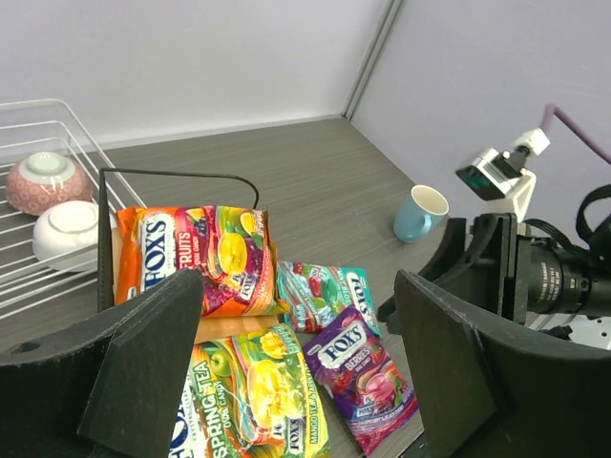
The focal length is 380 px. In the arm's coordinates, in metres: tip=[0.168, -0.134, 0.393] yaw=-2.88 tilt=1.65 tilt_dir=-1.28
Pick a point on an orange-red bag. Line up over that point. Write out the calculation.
Orange-red bag: at (223, 242)
Spot straight below the gripper: (229, 425)
Gap right in the image ≈ -0.030 m
Gap up in the image ≈ 0.166 m
Image right, in the arm's axes = (cos(yaw), sin(yaw)) = (cos(-2.88), sin(-2.88)) = (-0.966, -0.259)
Image up, in the arm's axes = (-sin(yaw), cos(yaw)) = (0.259, -0.966)
Move = gap right × image right + gap up × image up = -0.030 × (-0.966, -0.259) + 0.166 × (0.259, -0.966) = (0.072, -0.153) m
New position = tip + move = (0.168, -0.134) + (0.072, -0.153) = (0.240, -0.287) m
Length of the move = √(0.072² + (-0.153)²) = 0.169 m
Lined up before moving (within 0.02 m)? 0.169 ≥ 0.02, so no
